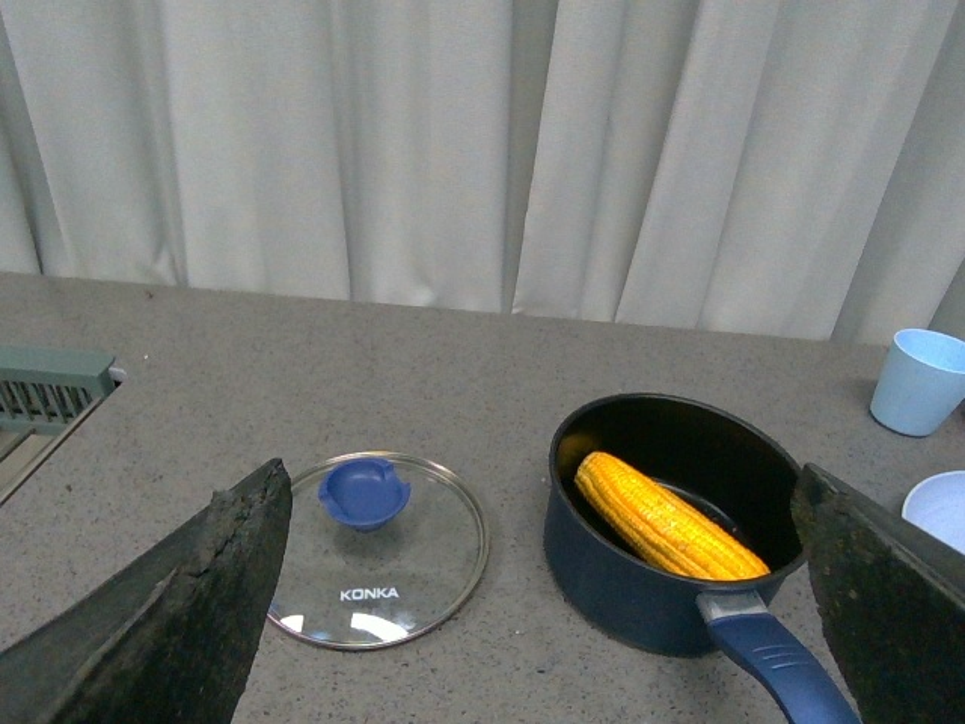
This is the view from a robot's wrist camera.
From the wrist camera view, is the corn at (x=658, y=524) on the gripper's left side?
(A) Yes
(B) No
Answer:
(B)
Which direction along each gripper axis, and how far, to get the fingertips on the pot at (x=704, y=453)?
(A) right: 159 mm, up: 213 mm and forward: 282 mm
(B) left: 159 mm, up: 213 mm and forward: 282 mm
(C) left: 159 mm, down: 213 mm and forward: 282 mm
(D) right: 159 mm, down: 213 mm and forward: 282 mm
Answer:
(D)
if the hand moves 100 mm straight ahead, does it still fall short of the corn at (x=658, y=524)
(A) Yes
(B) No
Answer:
(A)
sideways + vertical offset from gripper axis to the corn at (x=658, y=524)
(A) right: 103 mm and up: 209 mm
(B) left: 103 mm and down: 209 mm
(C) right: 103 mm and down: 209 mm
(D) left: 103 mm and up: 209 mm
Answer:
(C)
